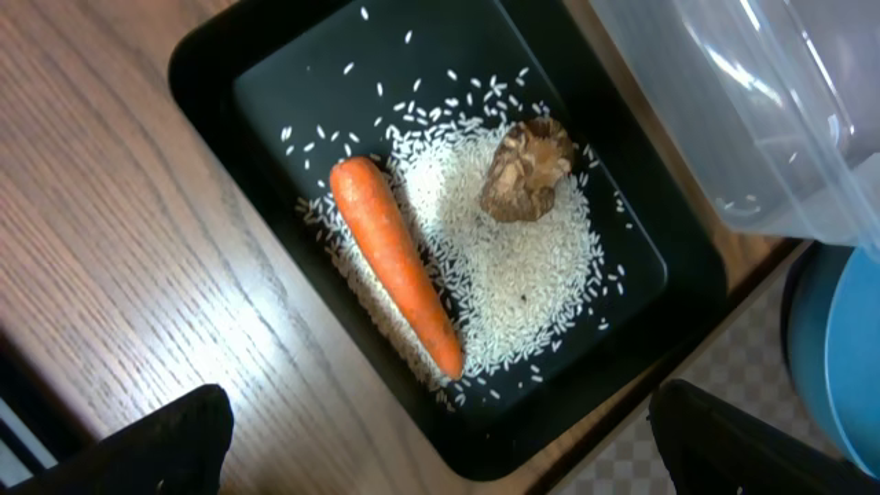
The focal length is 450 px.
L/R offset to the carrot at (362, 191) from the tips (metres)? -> 0.040 metres to the left
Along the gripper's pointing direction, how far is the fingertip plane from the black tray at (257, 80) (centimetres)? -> 19.0 centimetres
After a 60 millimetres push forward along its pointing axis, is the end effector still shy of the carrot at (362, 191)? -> yes
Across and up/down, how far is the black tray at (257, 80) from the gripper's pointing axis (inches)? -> 4.0 inches to the left, 1.9 inches up
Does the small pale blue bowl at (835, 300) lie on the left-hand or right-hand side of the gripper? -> right
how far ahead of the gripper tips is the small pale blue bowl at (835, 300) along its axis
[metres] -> 0.140 metres
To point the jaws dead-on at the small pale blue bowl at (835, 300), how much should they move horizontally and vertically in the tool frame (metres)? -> 0.221 metres to the right, 0.063 metres down
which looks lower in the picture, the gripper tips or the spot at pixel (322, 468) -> the spot at pixel (322, 468)
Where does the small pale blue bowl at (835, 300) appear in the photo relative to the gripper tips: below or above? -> above
